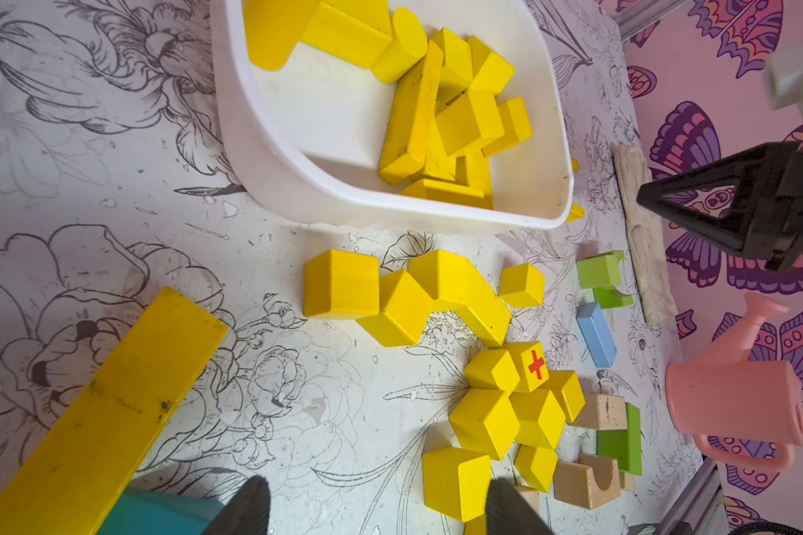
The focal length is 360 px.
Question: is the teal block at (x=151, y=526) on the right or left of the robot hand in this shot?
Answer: Left.

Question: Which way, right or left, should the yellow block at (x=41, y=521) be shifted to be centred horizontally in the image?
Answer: Right.

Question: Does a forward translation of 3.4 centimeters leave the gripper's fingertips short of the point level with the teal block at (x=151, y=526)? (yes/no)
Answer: No.

